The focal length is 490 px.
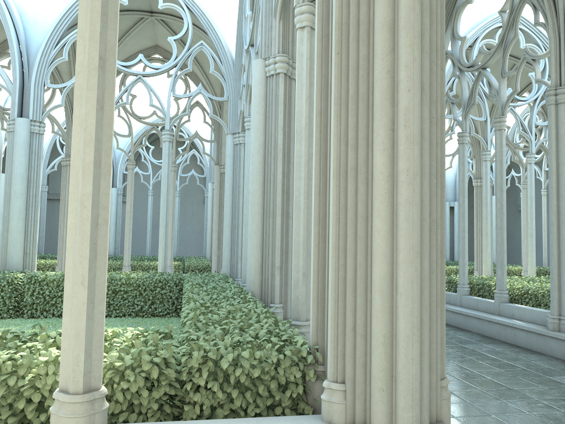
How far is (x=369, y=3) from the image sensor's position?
2.80 m

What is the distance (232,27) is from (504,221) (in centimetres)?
800

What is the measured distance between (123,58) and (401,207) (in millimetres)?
14583

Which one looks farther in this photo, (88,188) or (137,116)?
(137,116)

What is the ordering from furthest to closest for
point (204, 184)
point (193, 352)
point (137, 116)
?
point (204, 184) > point (137, 116) > point (193, 352)

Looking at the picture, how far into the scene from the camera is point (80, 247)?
2.45 m

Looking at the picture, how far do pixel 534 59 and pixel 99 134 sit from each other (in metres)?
8.36

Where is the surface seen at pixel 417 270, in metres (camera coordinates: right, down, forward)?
(0.70, 0.31, 2.55)

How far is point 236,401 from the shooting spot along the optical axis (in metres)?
2.96

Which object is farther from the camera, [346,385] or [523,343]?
[523,343]

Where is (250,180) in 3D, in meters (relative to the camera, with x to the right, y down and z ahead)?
(-0.43, -0.42, 6.58)

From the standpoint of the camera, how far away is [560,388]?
5.56 meters

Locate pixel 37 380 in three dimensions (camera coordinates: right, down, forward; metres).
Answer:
(-1.38, 0.95, 2.75)

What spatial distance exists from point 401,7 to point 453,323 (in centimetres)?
853

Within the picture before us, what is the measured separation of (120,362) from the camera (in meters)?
2.84

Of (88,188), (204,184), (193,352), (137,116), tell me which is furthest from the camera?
(204,184)

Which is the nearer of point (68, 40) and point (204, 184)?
point (68, 40)

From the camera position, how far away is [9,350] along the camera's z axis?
2862 millimetres

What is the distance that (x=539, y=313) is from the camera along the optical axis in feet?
26.2

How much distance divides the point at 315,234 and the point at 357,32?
1256mm

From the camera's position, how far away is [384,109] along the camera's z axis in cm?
267

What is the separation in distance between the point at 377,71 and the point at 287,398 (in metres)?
2.02

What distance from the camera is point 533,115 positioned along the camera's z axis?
12.7 metres
